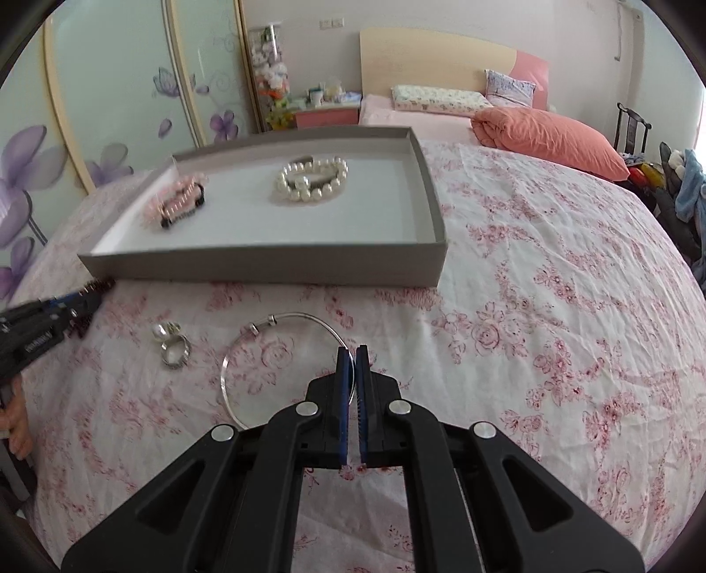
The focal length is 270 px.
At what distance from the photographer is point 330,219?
205 millimetres

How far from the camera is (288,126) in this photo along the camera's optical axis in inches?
69.28

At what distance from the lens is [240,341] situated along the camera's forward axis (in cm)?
14.1

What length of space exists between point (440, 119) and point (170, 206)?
4.912 ft

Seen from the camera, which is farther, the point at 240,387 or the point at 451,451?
the point at 240,387

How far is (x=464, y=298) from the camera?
0.496 feet

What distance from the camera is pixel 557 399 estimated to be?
104mm

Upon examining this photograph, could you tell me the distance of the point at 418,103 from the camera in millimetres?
1339

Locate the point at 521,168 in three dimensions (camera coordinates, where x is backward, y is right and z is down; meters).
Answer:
(-0.271, 0.212, -0.148)

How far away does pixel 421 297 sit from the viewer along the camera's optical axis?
0.154 metres

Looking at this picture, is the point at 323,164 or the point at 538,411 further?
the point at 323,164

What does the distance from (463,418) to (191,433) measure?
133 mm

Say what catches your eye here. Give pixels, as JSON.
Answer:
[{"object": "silver bangle", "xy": [230, 370]}]

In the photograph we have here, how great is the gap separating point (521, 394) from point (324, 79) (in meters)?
2.256

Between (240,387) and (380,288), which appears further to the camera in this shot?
(380,288)

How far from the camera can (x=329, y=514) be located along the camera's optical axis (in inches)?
3.28

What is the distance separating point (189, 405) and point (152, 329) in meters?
0.069

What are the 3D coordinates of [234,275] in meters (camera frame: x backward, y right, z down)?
(-0.160, -0.074, -0.007)
